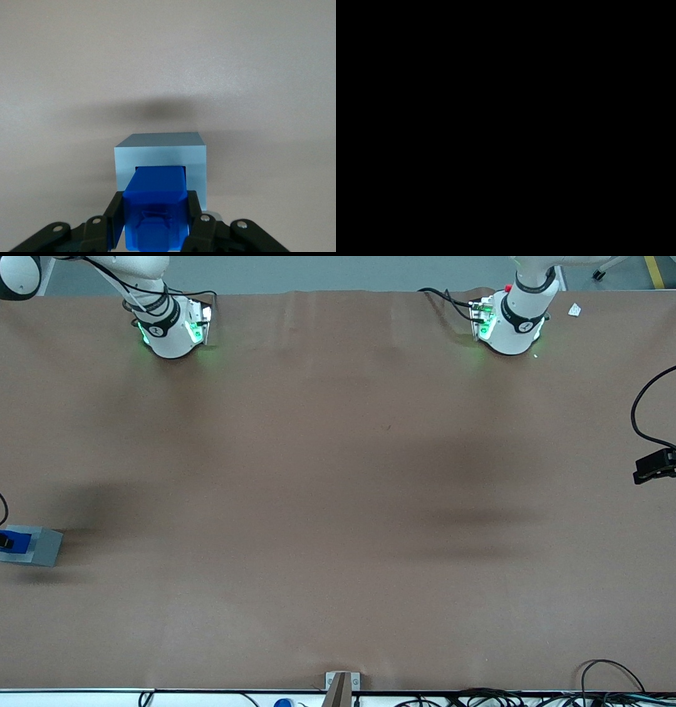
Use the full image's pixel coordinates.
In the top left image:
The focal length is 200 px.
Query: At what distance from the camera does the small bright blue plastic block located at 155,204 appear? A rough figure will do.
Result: about 14 centimetres
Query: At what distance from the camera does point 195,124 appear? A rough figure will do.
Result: about 27 centimetres
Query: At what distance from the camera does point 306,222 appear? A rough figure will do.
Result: about 28 centimetres
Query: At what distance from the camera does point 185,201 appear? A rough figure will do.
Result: about 14 centimetres
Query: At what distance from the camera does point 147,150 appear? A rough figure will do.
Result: about 20 centimetres
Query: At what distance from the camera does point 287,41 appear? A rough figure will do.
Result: about 26 centimetres
